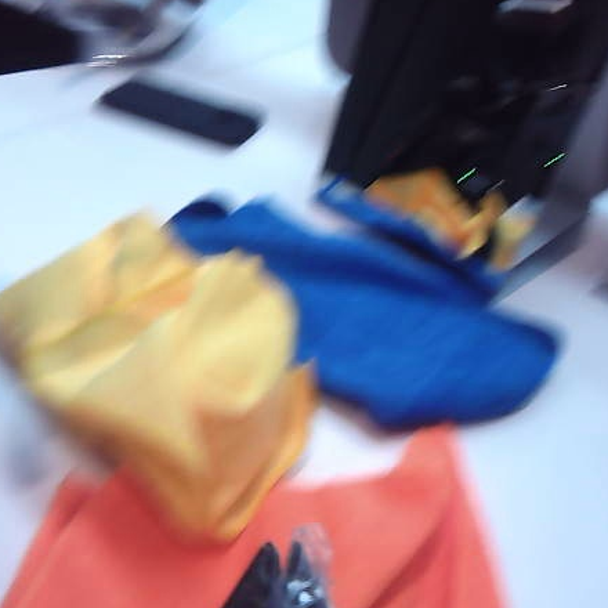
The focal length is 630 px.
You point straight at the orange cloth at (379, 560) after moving 0.022 m right and 0.162 m down.
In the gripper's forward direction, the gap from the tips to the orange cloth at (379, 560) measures 0.121 m.
